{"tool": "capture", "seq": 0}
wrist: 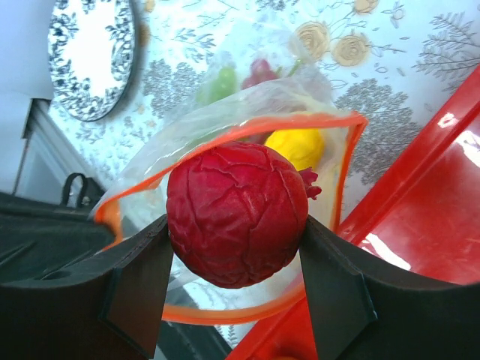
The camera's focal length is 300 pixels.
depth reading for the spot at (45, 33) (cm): 50
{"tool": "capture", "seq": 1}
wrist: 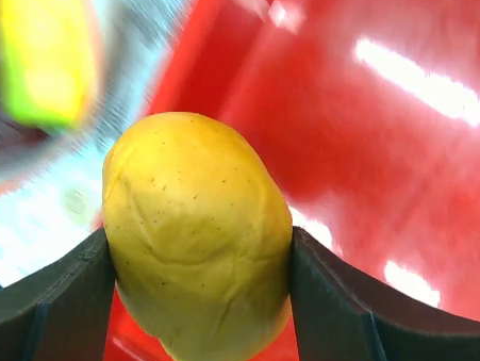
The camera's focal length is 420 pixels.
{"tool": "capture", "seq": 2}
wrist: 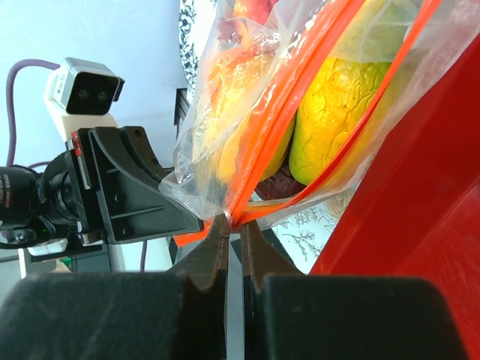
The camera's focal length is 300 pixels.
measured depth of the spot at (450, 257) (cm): 18
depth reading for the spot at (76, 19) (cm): 52
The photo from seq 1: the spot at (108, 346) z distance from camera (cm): 32
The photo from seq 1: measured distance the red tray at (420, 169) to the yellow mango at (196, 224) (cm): 18
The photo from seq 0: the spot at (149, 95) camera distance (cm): 40
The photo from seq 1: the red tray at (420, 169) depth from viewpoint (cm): 25
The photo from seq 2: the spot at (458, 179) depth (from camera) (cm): 16
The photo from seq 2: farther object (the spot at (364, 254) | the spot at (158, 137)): spot at (158, 137)
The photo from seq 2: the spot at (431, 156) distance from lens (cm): 14
